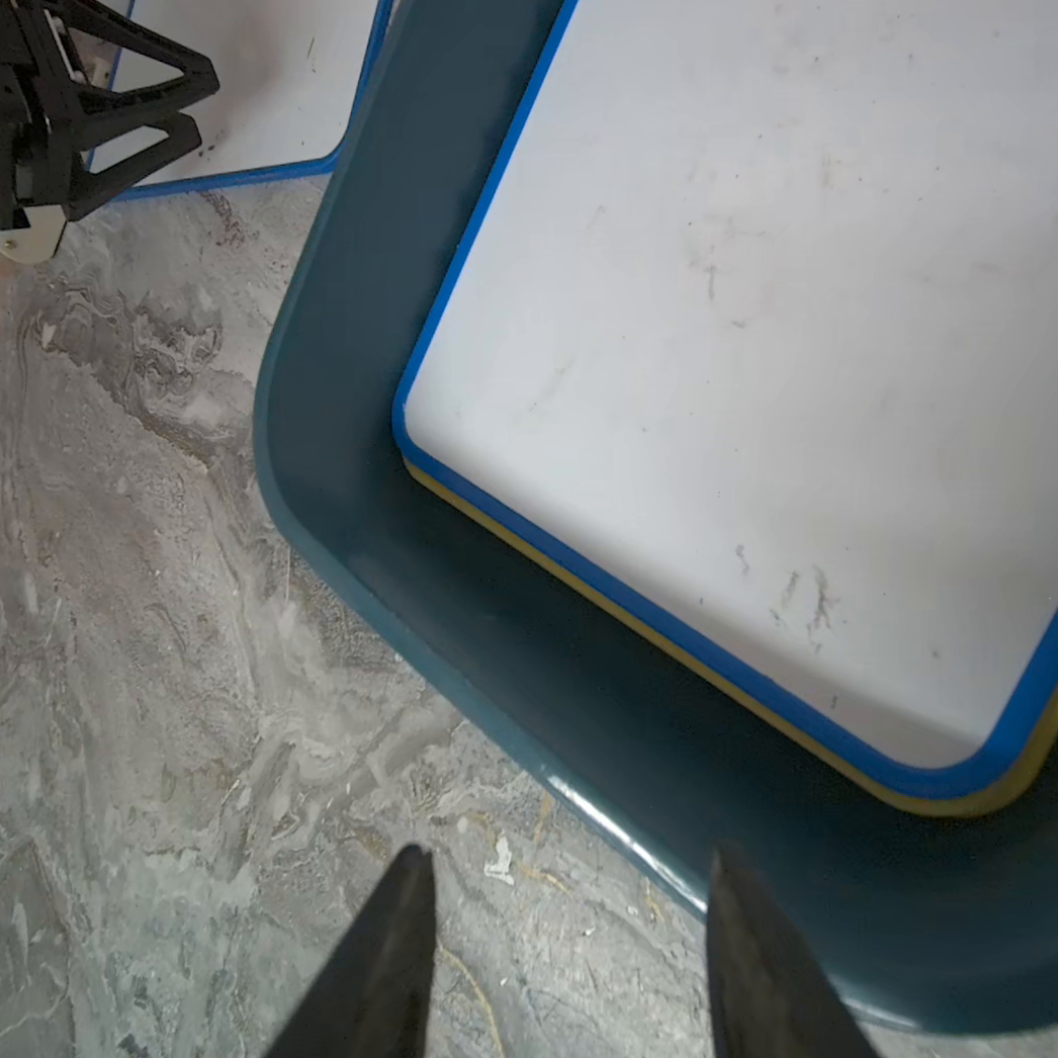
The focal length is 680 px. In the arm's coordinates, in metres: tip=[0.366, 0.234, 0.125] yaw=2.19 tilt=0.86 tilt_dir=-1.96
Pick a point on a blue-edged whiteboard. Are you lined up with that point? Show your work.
Blue-edged whiteboard: pixel (903, 317)
Spot straight below the gripper: (578, 883)
Gap right in the picture ≈ 0.042 m
Gap up in the picture ≈ 0.106 m
Picture right, in the arm's axes = (cos(yaw), sin(yaw)) = (cos(2.19), sin(2.19)) = (-0.580, 0.814)
Picture up, in the arm's axes = (-sin(yaw), cos(yaw)) = (-0.814, -0.580)
Move = gap right × picture right + gap up × picture up = 0.042 × (-0.580, 0.814) + 0.106 × (-0.814, -0.580) = (-0.111, -0.027) m
New position = tip + move = (0.366, 0.234) + (-0.111, -0.027) = (0.255, 0.207) m
Length of the move = √((-0.111)² + (-0.027)²) = 0.114 m
Lined up (within 0.02 m)? 0.114 ≥ 0.02, so no
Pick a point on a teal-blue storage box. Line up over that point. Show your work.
Teal-blue storage box: pixel (335, 370)
Spot straight below the gripper: (578, 883)
Gap right in the picture ≈ -0.131 m
Gap up in the picture ≈ 0.120 m
Picture right, in the arm's axes = (cos(yaw), sin(yaw)) = (cos(2.19), sin(2.19)) = (-0.580, 0.814)
Picture up, in the arm's axes = (-sin(yaw), cos(yaw)) = (-0.814, -0.580)
Move = gap right × picture right + gap up × picture up = -0.131 × (-0.580, 0.814) + 0.120 × (-0.814, -0.580) = (-0.022, -0.176) m
New position = tip + move = (0.366, 0.234) + (-0.022, -0.176) = (0.344, 0.058) m
Length of the move = √((-0.022)² + (-0.176)²) = 0.177 m
Lined up already (within 0.02 m)? 0.177 ≥ 0.02, so no
